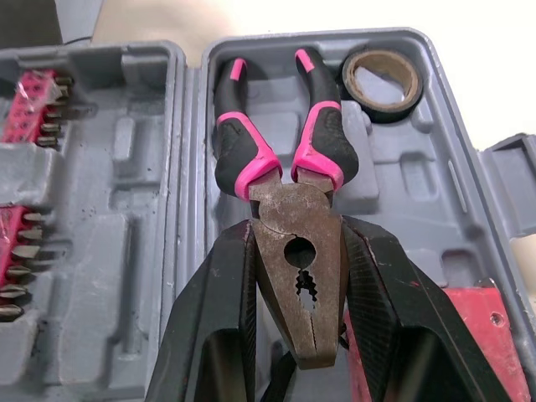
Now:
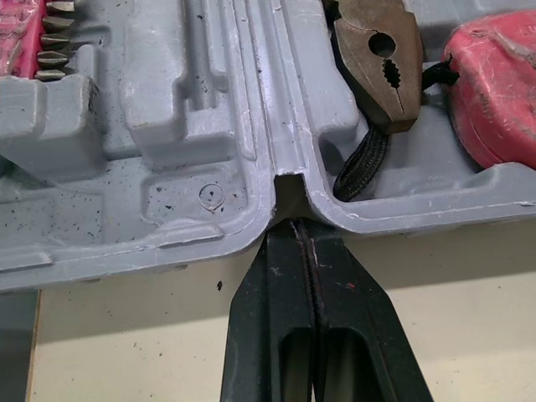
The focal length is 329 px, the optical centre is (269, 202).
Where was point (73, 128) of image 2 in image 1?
[14, 378]
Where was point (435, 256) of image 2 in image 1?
out of view
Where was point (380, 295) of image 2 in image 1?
on the gripper
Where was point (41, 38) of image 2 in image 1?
[7, 271]
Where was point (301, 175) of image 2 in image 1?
out of view
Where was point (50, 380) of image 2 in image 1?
out of view
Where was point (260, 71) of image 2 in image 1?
hidden
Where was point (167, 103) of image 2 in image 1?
[95, 358]
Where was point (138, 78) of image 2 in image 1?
[76, 329]
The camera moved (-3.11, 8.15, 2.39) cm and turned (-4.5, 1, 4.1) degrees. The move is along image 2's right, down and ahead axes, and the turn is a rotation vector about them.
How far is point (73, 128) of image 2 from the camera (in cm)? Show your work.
Same point in image 1: (14, 378)
Lens distortion: small
Without the rotation = (14, 378) rotated by (4.5, -1, -4.1) degrees = (27, 365)
Disparity in y = 365 - 128 = 237 px
Pixels from centre = 365 - 202 = 163 px
Depth = (focal length * move down - pixels from centre * move ahead) / disparity = (329 * 8.15 - 163 * 2.39) / 237 = (2681.35 - 389.57) / 237 = 2291.78 / 237 = 9.7 cm
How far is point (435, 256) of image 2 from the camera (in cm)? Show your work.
Same point in image 1: out of view, so can't triangulate
Estimated depth ~ 9.7 cm
